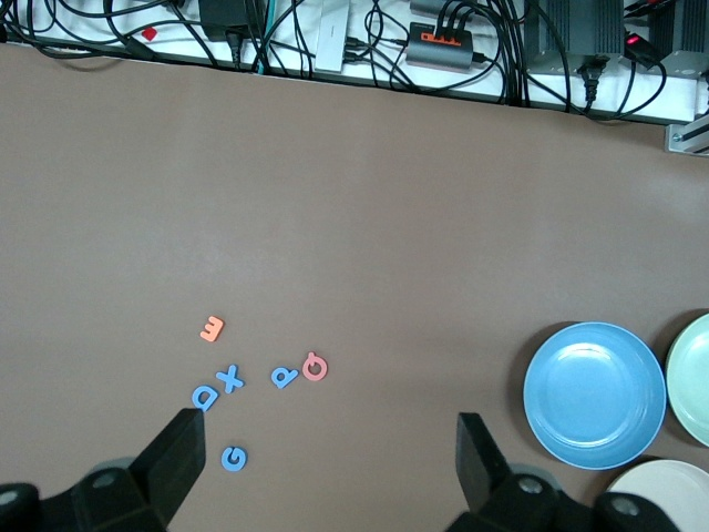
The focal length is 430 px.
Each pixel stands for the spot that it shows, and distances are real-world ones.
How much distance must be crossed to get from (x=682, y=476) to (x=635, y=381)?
0.141 meters

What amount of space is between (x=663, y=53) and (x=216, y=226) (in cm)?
67.0

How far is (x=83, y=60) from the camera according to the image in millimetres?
607

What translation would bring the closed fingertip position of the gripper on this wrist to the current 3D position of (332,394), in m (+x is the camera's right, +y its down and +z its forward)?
(-0.024, 0.107, 0.425)

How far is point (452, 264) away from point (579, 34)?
0.351 metres

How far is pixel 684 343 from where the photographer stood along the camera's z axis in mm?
597

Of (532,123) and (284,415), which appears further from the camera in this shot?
(532,123)

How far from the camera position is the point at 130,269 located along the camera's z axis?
590mm

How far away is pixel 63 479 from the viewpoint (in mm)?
568

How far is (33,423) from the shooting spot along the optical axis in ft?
1.874

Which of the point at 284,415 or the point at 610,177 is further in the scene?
the point at 610,177

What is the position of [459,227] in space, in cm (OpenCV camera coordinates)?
(14.4, -6.1, 61.2)

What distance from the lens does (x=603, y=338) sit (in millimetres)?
598

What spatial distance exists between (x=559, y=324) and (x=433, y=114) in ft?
1.152

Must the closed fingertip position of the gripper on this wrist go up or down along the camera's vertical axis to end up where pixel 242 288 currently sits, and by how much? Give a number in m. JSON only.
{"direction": "up", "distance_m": 0.037}

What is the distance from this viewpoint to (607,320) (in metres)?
0.611

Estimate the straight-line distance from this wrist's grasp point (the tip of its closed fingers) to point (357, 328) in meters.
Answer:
0.433

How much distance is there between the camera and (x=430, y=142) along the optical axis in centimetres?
61.9

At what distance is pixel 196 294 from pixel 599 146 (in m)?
0.619

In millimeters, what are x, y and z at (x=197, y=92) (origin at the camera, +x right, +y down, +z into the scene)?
(-229, -255, 610)

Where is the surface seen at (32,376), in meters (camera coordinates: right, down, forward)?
(-0.440, 0.143, 0.575)

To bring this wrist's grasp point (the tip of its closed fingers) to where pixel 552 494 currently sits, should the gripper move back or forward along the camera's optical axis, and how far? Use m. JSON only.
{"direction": "back", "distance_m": 0.062}

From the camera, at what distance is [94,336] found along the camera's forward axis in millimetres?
582

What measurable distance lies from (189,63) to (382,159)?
319 mm
